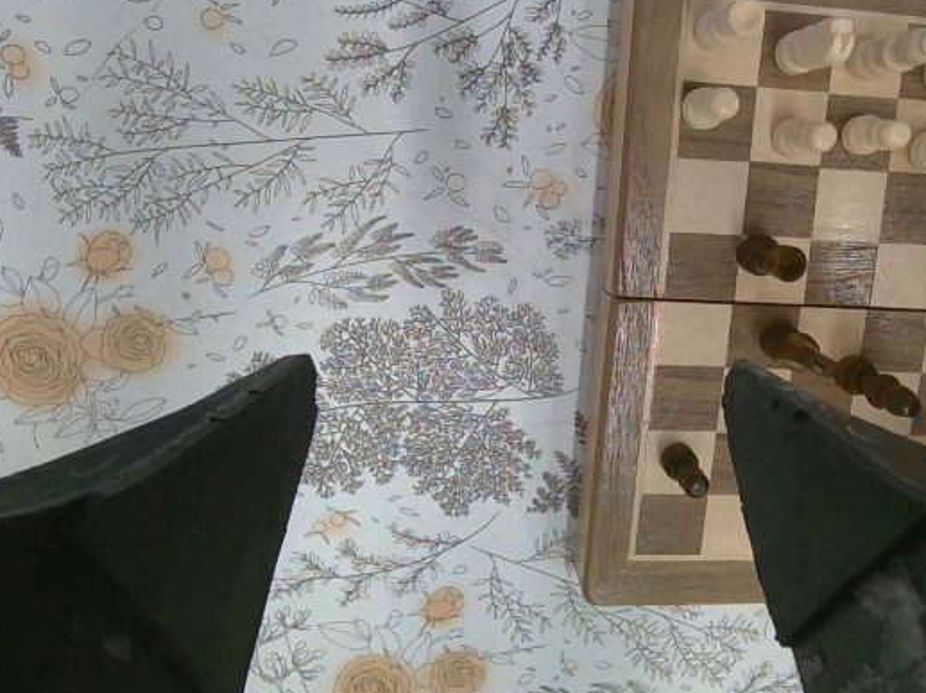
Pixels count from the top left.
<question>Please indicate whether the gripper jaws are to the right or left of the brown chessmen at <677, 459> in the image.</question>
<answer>Left.</answer>
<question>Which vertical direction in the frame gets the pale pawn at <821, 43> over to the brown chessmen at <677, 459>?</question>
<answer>Down.</answer>
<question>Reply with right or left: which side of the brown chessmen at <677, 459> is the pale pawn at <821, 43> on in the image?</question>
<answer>Right.</answer>
